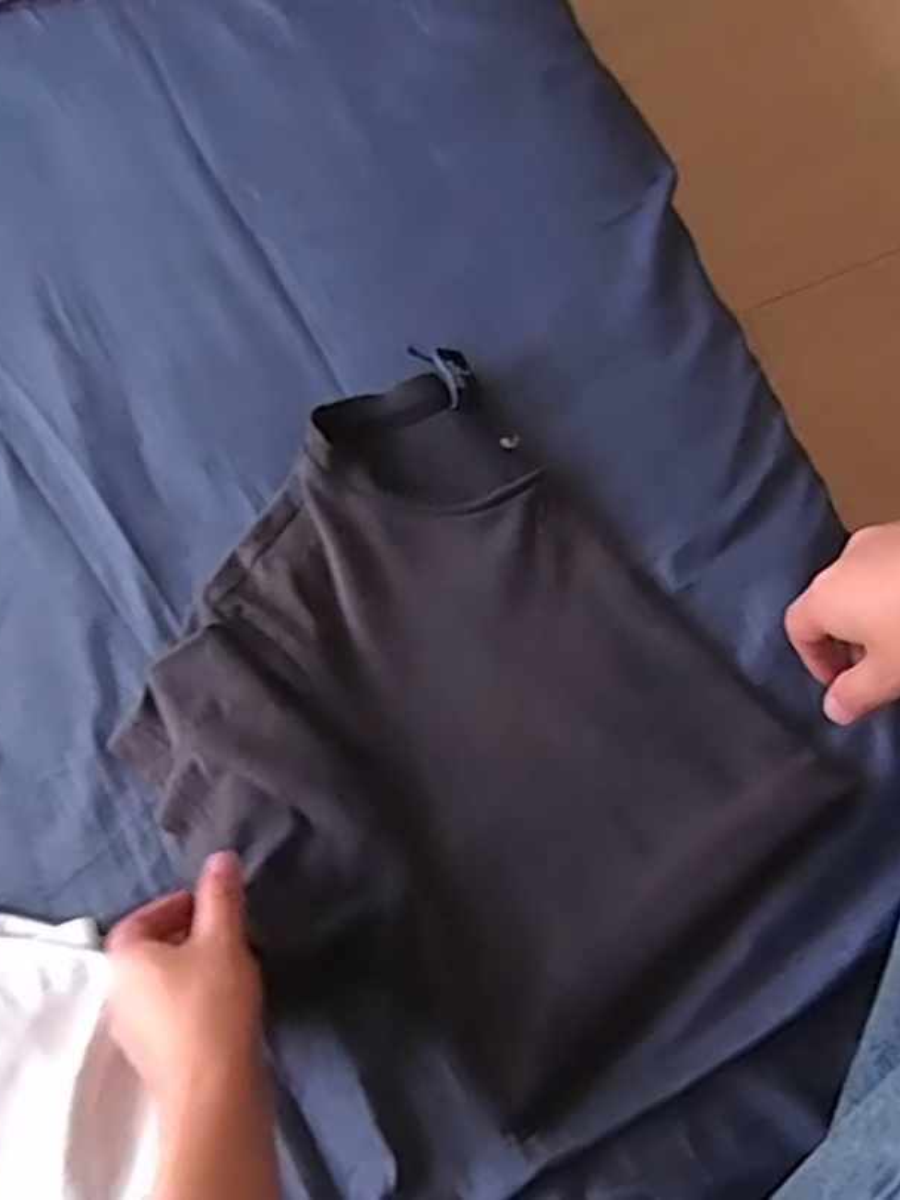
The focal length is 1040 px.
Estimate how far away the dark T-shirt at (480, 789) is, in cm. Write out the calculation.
Opposite edges: (231, 550), (655, 1008)
Actual span ~ 33.4 cm
Span in the image = sqrt((655 - 231)**2 + (1008 - 550)**2) = 624 px
Distance from the camera = focal length * actual span / span in the image = 1040 * 33.4 / 624 = 55.7 cm
